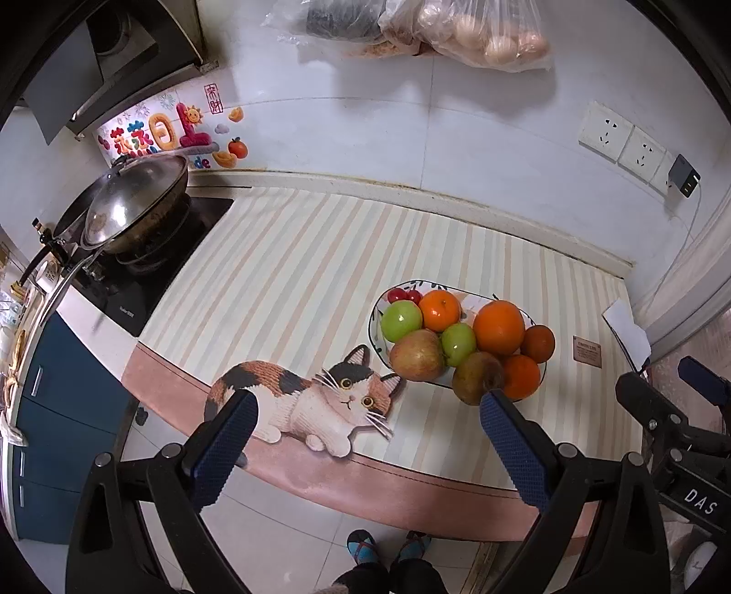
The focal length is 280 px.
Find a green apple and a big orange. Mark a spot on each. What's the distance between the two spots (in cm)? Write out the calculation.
Green apple: at (402, 318), depth ≈ 36.8 cm
Big orange: at (440, 308), depth ≈ 38.4 cm
Offset across the image ≈ 5.7 cm
Depth offset = 38.4 - 36.8 = 1.6 cm
Distance = sqrt(offset across the image^2 + depth offset^2) = sqrt(5.7^2 + 1.6^2) = 5.9 cm
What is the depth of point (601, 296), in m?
0.454
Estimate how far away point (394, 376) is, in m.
0.391
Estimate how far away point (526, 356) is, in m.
0.341
